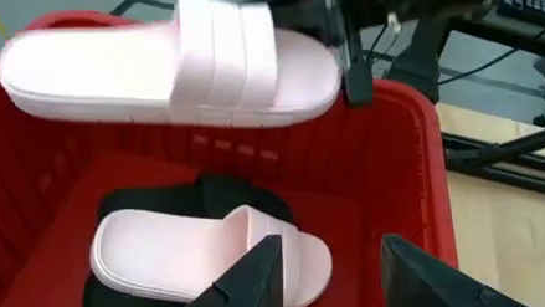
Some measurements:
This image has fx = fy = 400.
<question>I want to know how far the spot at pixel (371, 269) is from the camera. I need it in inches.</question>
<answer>18 in</answer>
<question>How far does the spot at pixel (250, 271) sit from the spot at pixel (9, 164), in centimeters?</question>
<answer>42 cm</answer>
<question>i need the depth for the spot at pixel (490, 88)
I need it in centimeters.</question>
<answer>171 cm</answer>
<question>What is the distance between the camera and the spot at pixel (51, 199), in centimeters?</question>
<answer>49 cm</answer>
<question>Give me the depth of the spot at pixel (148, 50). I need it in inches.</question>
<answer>12 in</answer>
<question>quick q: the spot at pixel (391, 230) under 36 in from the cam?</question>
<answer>Yes</answer>
